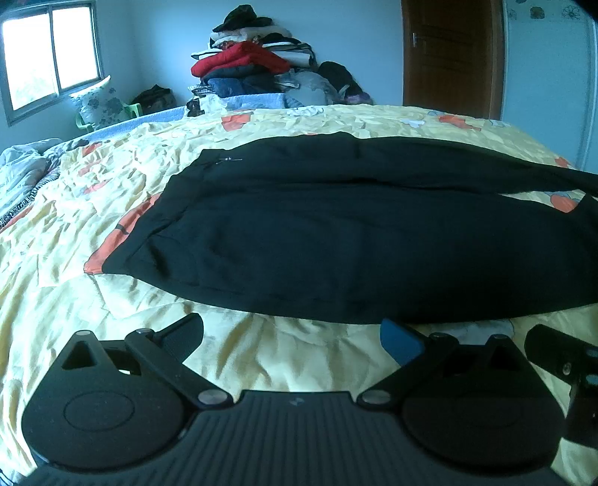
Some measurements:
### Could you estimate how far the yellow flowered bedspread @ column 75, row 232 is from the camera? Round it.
0.31 m.

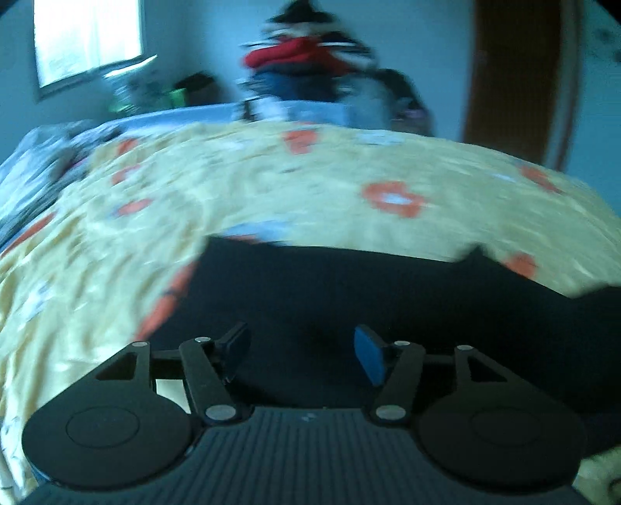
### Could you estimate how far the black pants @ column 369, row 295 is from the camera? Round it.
0.25 m.

